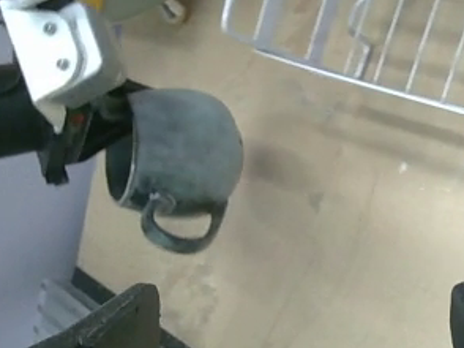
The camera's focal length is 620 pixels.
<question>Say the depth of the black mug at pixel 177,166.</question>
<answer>0.423 metres.</answer>
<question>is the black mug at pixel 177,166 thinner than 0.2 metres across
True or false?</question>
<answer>True.</answer>
